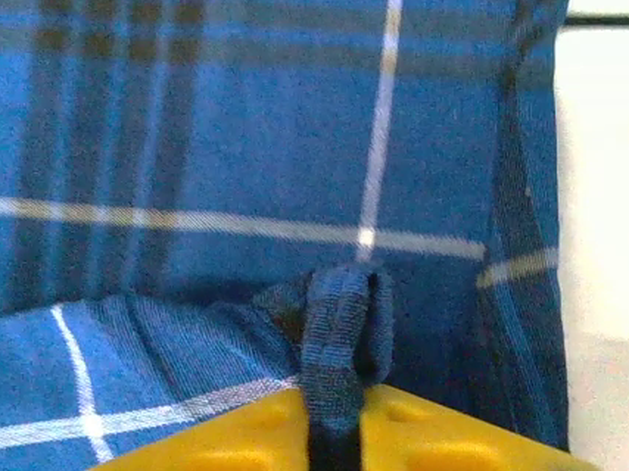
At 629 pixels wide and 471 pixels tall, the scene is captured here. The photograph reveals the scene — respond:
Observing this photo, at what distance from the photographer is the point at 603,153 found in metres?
0.124

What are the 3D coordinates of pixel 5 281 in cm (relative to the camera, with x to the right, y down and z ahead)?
(-7.1, 1.1, 13.5)

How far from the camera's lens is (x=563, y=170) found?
12.5cm

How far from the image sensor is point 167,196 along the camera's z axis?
0.132 meters

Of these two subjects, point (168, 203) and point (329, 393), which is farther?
point (168, 203)

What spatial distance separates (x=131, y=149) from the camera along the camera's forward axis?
134 millimetres

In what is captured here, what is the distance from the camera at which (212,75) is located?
0.431 ft

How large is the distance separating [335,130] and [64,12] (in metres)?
0.071

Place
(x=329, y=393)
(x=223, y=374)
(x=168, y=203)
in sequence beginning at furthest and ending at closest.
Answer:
1. (x=168, y=203)
2. (x=223, y=374)
3. (x=329, y=393)

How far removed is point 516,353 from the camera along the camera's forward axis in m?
0.121

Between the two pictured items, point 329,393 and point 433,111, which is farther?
point 433,111

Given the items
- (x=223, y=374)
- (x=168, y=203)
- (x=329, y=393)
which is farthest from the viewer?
(x=168, y=203)

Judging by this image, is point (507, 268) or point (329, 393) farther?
point (507, 268)

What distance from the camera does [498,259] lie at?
0.403ft

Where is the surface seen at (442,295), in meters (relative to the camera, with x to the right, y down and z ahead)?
(0.027, 0.013, 0.124)

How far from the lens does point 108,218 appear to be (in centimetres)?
13.4

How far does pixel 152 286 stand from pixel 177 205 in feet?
0.063

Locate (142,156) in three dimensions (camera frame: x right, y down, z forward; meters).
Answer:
(-0.040, -0.018, 0.133)

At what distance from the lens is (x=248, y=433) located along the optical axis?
7.5 cm

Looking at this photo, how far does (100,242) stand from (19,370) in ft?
0.104

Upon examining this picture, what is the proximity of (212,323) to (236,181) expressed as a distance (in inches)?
1.28

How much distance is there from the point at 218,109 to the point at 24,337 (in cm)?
6.6

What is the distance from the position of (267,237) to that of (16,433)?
0.066 meters
